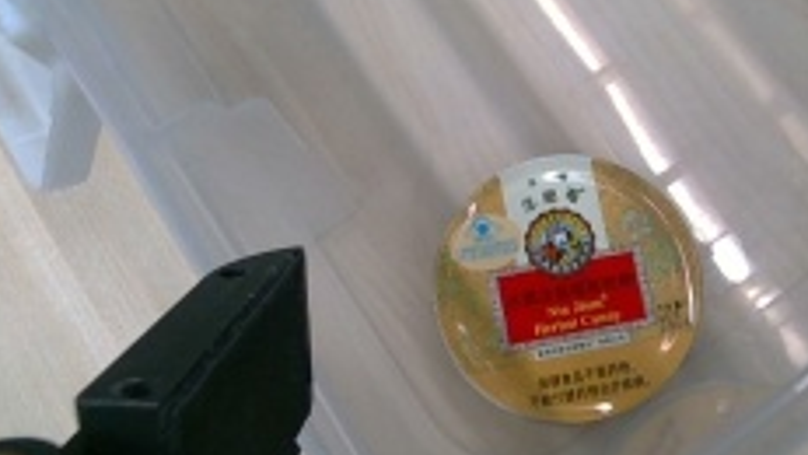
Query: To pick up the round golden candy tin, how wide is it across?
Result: About 6.8 cm
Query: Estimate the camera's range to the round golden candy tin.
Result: About 19.9 cm
